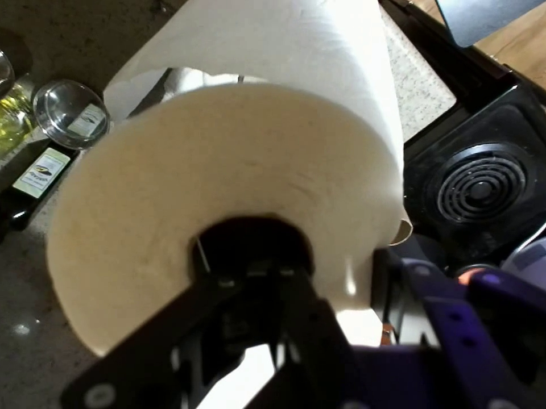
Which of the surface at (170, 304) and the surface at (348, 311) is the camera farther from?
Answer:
The surface at (348, 311)
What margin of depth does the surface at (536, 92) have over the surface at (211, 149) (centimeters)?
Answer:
59.6 cm
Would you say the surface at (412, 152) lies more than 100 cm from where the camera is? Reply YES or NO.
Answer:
NO
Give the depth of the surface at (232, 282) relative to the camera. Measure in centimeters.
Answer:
11.7 cm
